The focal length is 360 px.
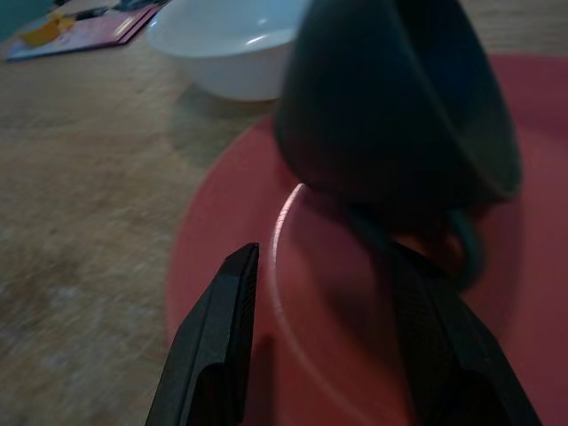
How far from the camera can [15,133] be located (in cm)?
29.8

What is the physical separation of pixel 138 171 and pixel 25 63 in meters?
0.35

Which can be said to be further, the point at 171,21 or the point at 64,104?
the point at 64,104

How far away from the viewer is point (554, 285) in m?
0.11

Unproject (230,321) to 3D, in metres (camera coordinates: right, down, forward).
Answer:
(-0.011, 0.022, 0.074)

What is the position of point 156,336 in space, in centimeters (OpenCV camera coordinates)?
(-4.7, 4.7, 13.7)

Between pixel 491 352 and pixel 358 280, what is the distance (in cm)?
5.8

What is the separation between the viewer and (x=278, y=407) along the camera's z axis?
0.10m

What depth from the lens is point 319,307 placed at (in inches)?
4.77

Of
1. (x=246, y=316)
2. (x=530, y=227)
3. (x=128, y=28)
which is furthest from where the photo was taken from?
(x=128, y=28)

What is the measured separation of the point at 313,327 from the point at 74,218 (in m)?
0.15

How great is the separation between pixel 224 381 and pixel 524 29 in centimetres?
25.4

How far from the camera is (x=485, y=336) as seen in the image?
7.2 centimetres

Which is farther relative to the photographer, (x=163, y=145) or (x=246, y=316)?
(x=163, y=145)

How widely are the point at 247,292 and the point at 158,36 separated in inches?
7.28

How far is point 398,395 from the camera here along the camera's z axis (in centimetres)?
9.8

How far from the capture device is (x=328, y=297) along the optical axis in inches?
4.84

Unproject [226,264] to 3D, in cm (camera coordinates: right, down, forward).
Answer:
(-1.4, 1.3, 9.2)

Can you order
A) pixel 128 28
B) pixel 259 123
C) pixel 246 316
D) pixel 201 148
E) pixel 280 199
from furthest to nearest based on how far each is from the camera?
pixel 128 28 > pixel 201 148 > pixel 259 123 > pixel 280 199 > pixel 246 316

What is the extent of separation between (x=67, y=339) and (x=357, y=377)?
0.12m

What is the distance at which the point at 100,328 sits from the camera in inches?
5.71

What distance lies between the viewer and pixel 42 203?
8.58 inches

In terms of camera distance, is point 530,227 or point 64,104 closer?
point 530,227
